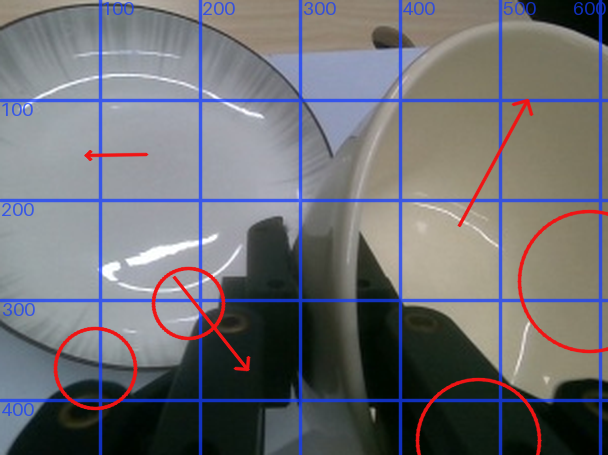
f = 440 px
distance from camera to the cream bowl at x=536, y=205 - 0.135 m
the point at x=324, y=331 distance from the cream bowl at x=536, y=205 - 0.093 m
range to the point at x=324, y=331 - 0.072 m
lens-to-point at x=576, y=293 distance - 0.131 m
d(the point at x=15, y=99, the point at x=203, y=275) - 0.117 m
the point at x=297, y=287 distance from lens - 0.083 m
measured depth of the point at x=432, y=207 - 0.143 m
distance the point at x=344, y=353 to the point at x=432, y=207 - 0.087 m
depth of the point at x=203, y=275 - 0.199 m
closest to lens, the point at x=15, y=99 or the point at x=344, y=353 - the point at x=344, y=353
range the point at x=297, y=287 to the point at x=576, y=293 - 0.092 m
